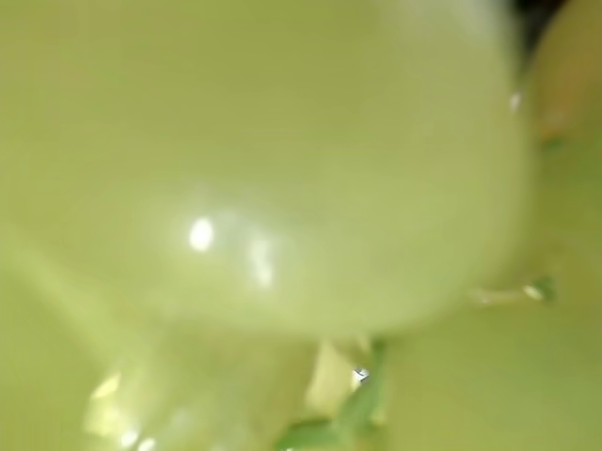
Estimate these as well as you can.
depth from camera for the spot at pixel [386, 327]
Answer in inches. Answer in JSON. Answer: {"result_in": 3.1}
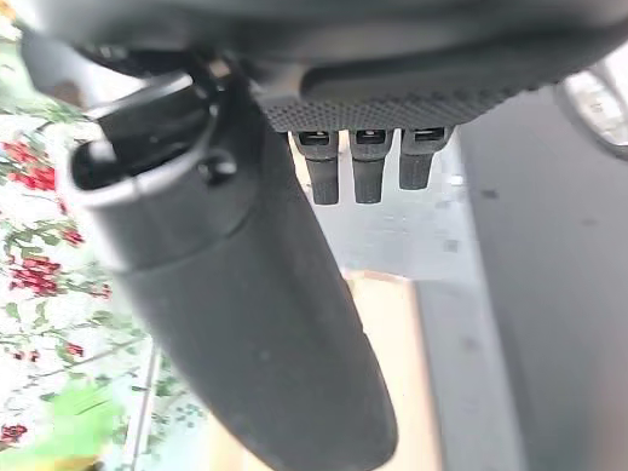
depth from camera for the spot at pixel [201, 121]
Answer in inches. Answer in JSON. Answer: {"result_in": 2.1}
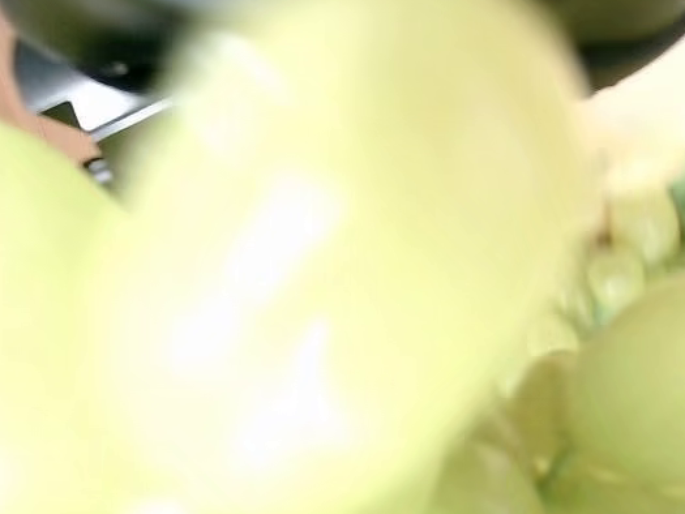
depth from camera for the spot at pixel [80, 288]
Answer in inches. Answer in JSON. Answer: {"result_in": 1.7}
